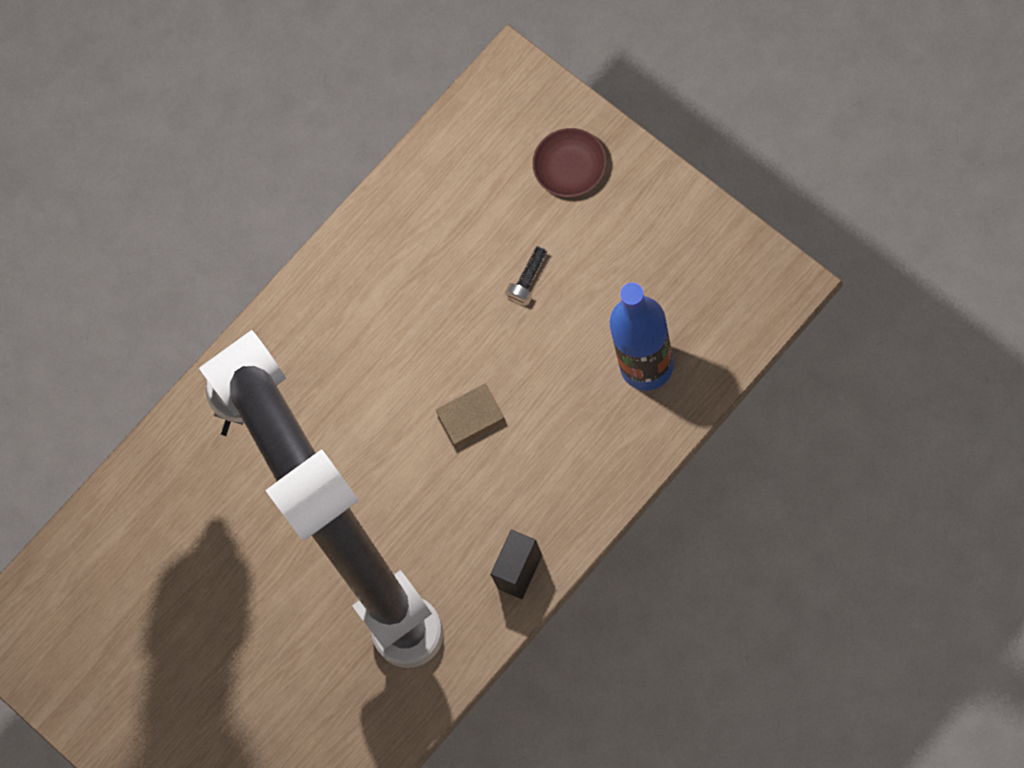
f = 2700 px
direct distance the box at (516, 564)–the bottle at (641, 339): 0.35 m
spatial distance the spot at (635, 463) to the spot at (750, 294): 0.29 m
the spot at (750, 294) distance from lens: 3.80 m
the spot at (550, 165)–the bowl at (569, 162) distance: 0.03 m
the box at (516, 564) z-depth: 3.62 m
